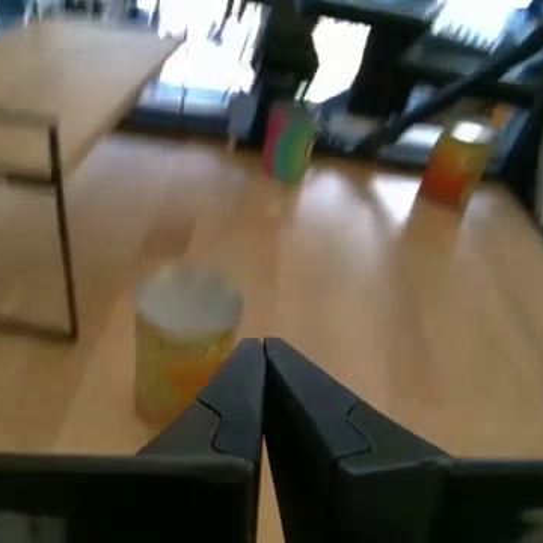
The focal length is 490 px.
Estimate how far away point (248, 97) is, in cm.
69.1
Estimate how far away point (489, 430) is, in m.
0.365
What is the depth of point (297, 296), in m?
0.467
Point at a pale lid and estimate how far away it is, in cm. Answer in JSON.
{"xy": [189, 299], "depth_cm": 30.5}
